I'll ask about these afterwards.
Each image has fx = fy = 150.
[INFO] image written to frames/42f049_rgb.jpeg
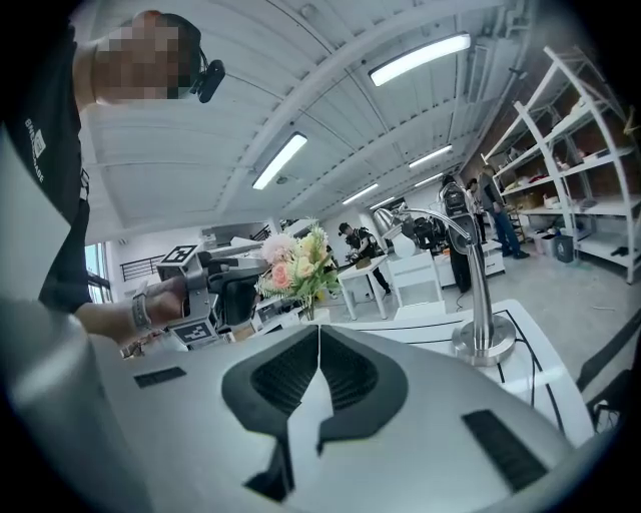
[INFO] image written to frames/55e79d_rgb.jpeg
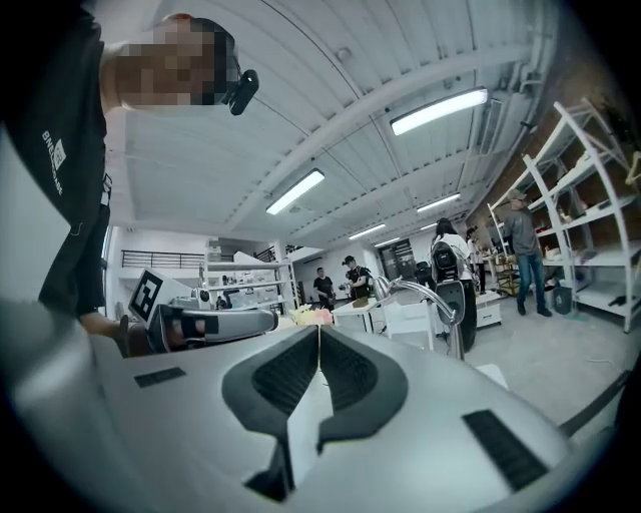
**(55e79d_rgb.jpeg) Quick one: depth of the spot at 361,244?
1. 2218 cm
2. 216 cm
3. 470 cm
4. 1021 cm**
3.

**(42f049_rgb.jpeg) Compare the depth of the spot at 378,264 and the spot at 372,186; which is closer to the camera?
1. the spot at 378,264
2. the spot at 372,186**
1.

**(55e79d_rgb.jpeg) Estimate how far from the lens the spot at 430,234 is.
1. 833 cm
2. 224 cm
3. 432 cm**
3.

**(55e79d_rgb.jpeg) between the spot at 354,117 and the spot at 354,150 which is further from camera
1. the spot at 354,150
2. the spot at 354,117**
1.

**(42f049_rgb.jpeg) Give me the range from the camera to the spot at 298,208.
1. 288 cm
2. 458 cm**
2.

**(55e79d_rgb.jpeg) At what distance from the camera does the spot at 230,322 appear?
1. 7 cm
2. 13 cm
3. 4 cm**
2.

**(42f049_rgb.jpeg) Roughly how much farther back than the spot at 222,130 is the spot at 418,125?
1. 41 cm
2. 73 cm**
2.

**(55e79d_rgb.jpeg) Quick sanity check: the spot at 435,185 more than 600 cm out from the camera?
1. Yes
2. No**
2.

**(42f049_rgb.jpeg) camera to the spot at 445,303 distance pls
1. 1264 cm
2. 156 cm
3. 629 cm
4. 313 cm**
2.

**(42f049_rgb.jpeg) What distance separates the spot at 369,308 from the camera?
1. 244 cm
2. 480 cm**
1.

